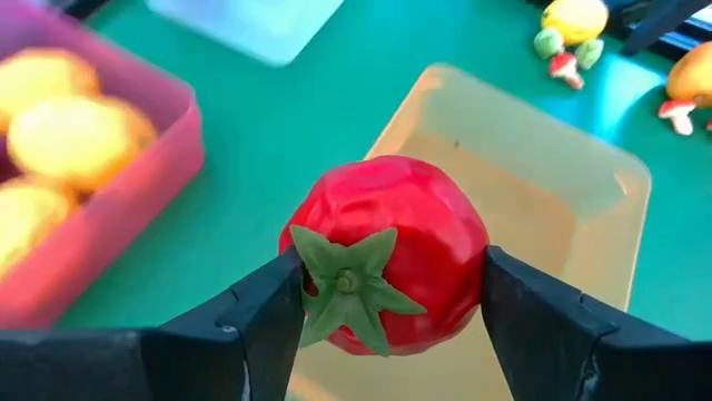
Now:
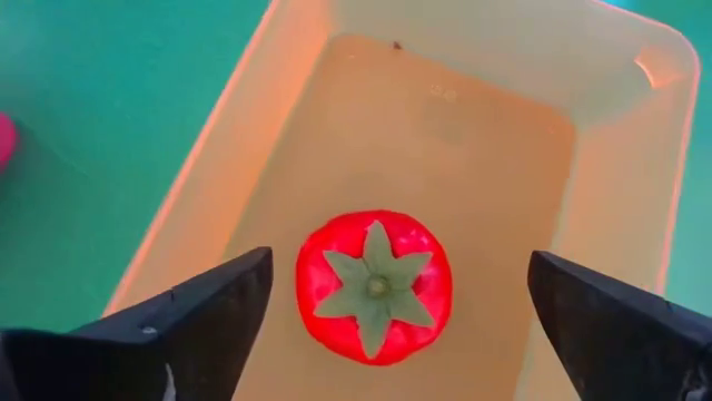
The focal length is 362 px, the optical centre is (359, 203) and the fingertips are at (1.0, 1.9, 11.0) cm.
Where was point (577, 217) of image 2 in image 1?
[575, 277]
